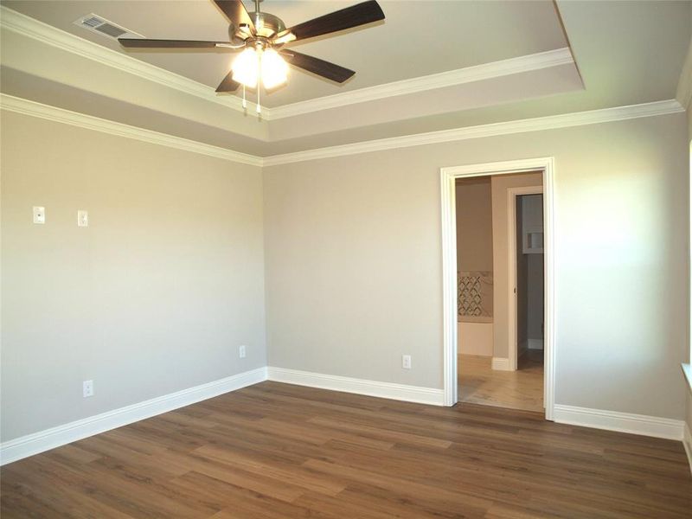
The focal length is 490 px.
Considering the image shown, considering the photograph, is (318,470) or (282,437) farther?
(282,437)

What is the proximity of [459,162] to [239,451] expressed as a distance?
3015 millimetres

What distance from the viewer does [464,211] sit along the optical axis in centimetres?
752

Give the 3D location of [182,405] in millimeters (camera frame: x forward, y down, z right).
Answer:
(4574, 1367, -1538)

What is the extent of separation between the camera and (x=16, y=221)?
3414 millimetres

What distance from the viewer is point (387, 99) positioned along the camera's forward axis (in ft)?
13.4

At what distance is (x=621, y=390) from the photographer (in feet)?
12.4

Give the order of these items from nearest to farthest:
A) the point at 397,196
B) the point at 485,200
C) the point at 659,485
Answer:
the point at 659,485, the point at 397,196, the point at 485,200

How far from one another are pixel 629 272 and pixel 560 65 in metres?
1.64

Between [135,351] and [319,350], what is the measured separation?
6.05ft

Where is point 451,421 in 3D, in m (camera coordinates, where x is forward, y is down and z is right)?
(4.09, 1.36, 0.88)

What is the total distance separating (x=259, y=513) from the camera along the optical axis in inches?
106

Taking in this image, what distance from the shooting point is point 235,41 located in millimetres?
2328

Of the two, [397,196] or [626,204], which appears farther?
[397,196]

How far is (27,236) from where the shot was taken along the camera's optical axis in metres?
3.48

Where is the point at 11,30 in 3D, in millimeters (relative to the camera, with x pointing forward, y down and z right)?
(2828, -1327, -1939)

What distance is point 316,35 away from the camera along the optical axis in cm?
227

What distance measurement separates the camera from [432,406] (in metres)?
4.49

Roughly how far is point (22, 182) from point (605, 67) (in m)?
3.91

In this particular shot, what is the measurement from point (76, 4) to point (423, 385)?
3.93 metres

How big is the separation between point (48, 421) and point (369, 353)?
9.09 feet

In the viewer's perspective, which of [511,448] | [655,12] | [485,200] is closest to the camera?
[655,12]

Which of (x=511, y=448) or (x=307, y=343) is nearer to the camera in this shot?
(x=511, y=448)
